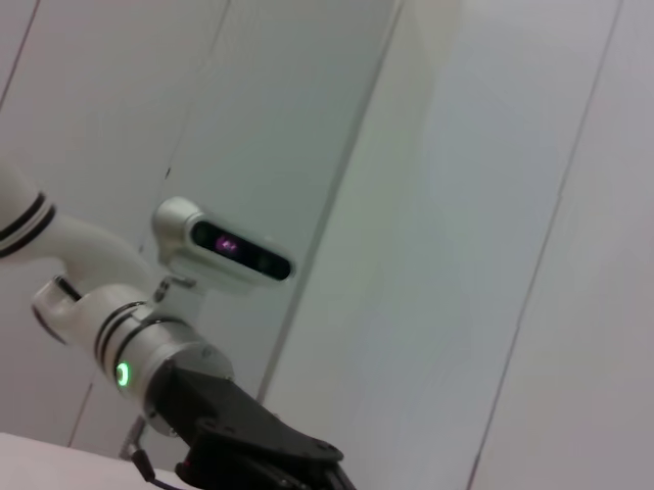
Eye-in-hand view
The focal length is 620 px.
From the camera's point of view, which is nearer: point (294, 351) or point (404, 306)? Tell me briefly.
Point (404, 306) is nearer.
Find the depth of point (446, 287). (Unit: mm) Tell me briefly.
862 millimeters.
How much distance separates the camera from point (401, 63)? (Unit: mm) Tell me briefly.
The camera is 1373 millimeters from point (401, 63).
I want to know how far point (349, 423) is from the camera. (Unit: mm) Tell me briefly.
The depth is 1007 millimeters.
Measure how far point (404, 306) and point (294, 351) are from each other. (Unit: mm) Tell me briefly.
About 521 millimeters.
